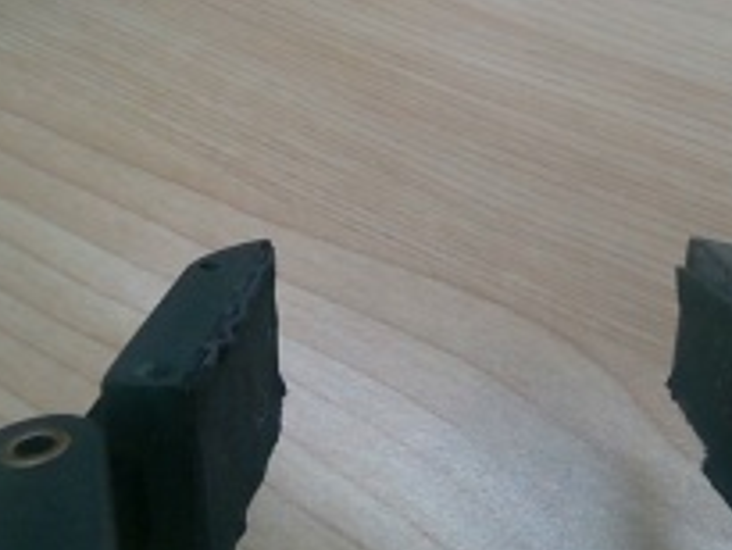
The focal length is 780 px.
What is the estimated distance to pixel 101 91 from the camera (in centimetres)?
20.4

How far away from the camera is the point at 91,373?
0.510 feet

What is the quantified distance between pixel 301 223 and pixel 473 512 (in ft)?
0.24

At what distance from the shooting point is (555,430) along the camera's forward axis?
0.443 ft

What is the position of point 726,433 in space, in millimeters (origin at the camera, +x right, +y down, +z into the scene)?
(40, 18, 85)

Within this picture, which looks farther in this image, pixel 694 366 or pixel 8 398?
pixel 8 398

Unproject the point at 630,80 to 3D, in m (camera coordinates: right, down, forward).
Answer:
(0.063, -0.046, 0.180)

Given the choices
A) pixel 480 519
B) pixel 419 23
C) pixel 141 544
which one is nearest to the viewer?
pixel 141 544

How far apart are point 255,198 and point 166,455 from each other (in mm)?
112

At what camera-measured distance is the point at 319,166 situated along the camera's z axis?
178 millimetres

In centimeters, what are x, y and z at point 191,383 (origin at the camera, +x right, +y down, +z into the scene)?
(-1.5, 0.9, 6.8)

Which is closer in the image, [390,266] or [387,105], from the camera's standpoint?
[390,266]

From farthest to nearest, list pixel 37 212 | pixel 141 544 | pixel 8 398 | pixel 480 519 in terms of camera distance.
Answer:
pixel 37 212 → pixel 8 398 → pixel 480 519 → pixel 141 544

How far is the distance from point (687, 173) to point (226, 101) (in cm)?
11.1

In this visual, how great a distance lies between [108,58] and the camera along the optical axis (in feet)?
0.69

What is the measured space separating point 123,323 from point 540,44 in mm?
119

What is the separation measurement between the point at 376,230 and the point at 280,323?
29 mm

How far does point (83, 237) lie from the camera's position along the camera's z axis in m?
0.18

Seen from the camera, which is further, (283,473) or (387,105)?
(387,105)

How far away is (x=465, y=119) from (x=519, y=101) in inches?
0.54

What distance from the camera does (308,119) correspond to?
187 mm

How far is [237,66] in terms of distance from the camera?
0.20 meters

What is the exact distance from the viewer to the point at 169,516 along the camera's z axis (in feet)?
0.23
